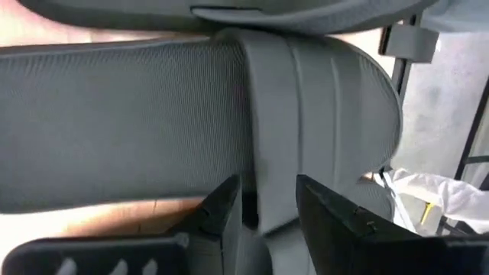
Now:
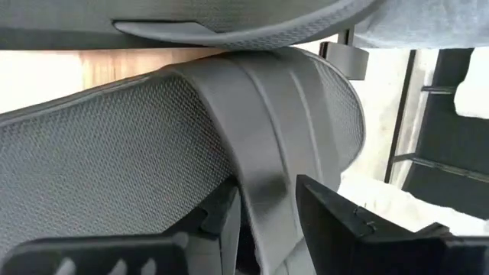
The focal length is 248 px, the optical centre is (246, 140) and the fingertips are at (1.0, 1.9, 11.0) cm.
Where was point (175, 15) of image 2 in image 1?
[242, 3]
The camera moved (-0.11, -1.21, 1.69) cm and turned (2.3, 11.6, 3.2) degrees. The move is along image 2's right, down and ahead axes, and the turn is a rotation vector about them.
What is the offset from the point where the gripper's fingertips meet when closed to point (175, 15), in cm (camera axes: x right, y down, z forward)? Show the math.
In image 1: (242, 3)
Lens distortion: small
With the camera's turn undone = (242, 3) rotated by (-2.3, -11.6, -3.2) degrees = (184, 14)
Shift in x = 184 − 175 = 9 px, too small to triangulate
Estimated depth ≈ 11.9 cm
Right of the camera = (x − centre x) × depth / focal length = (175 − 246) × 11.9 / 248 = -3.4 cm
Down from the camera = (y − centre y) × depth / focal length = (15 − 140) × 11.9 / 248 = -6.0 cm
From the fingertips = (right, down, depth) − fingertips = (-3.4, -6.0, 11.9) − (1.0, 1.9, 11.0) = (-4.4, -7.9, 0.9) cm
Would closing now pinch that exact spot? no
